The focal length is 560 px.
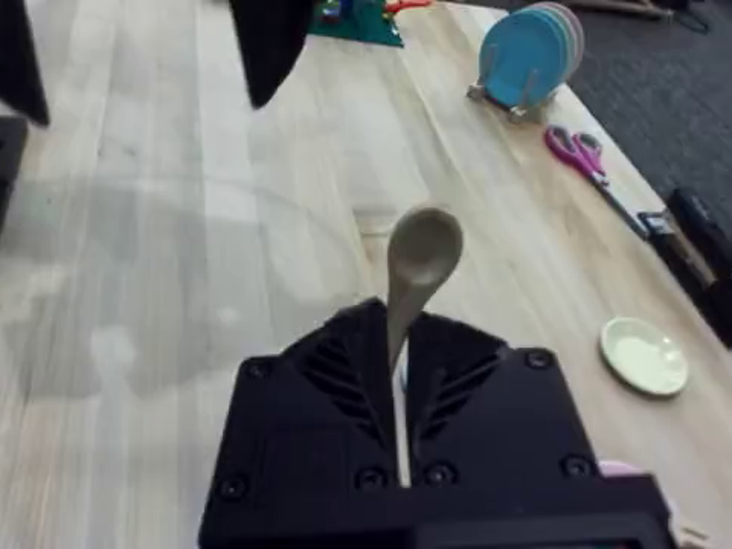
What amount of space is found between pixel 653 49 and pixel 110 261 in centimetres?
394.9

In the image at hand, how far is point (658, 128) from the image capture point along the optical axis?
8.994ft

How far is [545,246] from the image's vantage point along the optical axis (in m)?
0.571

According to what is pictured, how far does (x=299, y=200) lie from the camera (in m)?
0.541

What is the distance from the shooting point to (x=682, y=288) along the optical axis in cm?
57.2

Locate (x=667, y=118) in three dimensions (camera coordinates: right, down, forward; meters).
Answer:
(1.585, -0.824, 2.846)

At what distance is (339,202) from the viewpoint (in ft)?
1.810

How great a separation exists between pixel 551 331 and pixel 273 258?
0.253 meters

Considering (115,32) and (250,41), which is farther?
(115,32)

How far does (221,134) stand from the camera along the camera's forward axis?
1.918 feet

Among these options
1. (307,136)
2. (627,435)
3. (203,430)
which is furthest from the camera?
(307,136)

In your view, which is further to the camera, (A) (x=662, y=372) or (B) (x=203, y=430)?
(A) (x=662, y=372)

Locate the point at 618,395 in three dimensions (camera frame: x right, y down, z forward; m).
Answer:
(0.211, 0.101, 0.457)

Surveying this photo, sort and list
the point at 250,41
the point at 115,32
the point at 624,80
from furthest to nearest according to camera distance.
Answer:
1. the point at 624,80
2. the point at 115,32
3. the point at 250,41

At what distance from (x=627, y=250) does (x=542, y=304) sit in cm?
15.7

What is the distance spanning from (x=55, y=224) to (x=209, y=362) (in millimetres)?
181

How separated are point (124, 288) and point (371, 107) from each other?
383 millimetres

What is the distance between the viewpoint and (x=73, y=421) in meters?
0.357

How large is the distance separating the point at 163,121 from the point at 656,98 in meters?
3.115

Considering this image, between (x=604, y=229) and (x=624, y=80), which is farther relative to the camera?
(x=624, y=80)

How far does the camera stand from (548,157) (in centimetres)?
69.2

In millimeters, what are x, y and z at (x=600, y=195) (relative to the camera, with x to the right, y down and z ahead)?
(283, -95, 659)

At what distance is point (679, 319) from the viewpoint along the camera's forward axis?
53.7cm
